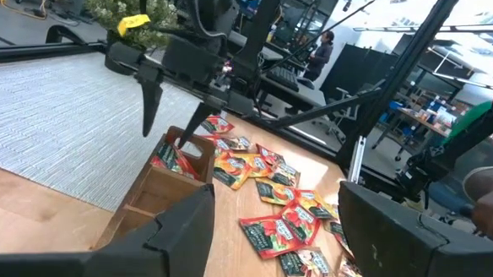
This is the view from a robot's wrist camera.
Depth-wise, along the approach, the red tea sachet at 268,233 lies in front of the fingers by 20.4cm.
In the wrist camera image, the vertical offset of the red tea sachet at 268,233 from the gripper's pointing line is 18.3cm down.
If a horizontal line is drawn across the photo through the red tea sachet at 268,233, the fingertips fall above it.
